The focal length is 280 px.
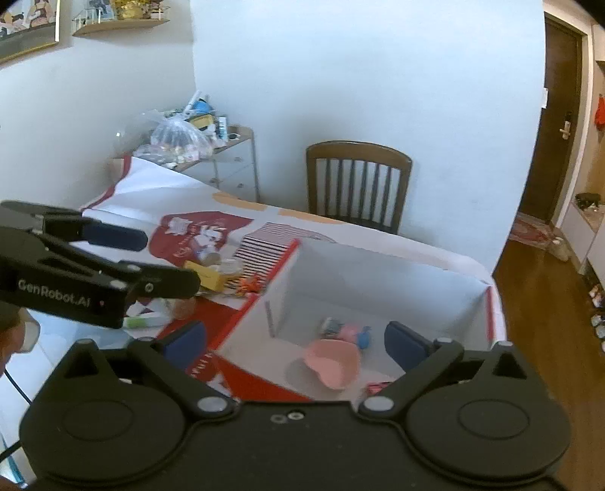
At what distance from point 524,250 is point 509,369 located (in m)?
2.48

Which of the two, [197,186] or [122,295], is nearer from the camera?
[122,295]

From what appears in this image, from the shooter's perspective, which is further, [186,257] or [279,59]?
[279,59]

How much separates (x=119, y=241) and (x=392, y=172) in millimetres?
1132

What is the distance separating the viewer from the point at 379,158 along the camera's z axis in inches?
42.43

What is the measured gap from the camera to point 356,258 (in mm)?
376

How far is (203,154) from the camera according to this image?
0.99 meters

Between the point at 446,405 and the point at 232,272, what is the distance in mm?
459

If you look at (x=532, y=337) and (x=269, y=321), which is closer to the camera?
(x=269, y=321)

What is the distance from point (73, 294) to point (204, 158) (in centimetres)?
106.0

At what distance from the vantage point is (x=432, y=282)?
343 millimetres

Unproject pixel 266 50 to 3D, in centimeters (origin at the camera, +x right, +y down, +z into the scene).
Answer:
(-14.0, -93.0, 100.1)

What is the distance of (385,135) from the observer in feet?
3.42

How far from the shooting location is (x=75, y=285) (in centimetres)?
8.1

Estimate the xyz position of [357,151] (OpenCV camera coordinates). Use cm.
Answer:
(24.9, -44.5, 109.9)

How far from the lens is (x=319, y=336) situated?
385 mm

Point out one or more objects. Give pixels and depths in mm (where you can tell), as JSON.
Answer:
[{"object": "box", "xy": [381, 264], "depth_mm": 364}, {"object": "pink clip", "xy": [377, 387]}]

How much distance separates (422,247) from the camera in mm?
546
